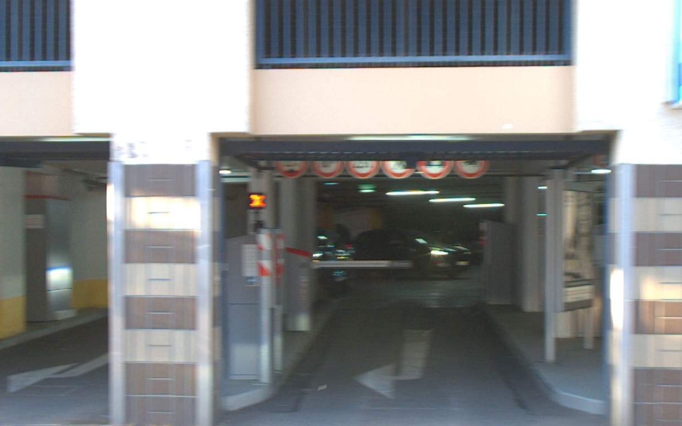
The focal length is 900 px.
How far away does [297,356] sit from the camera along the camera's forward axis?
1038 cm

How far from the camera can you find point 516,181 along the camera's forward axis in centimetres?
1608

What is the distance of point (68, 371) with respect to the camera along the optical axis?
1013cm

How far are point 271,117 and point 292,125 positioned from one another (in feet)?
0.58

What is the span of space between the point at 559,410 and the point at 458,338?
465 centimetres

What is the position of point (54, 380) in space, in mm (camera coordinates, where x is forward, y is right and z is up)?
(9481, -3045, -1689)

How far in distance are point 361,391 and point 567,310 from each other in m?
2.44

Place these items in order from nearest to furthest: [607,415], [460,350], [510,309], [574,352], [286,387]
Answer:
[607,415], [286,387], [574,352], [460,350], [510,309]

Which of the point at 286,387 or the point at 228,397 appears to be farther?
the point at 286,387

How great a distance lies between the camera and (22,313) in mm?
12723

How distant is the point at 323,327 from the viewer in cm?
1356

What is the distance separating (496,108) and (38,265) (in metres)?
9.38

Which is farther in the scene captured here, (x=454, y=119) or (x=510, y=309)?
(x=510, y=309)

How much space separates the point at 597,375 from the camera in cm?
888

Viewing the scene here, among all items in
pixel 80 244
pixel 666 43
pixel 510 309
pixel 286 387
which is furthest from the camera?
pixel 80 244

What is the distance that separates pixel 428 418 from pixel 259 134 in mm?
2668

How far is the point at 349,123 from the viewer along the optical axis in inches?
285

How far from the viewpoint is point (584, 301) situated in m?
9.93

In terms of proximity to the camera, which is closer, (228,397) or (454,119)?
(454,119)

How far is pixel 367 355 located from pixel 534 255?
4.58m

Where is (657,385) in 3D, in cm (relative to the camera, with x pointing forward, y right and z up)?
(682, 242, -126)

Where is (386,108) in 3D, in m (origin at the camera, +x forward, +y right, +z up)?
(7.19, 0.36, 0.79)

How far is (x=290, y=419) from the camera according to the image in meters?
7.58
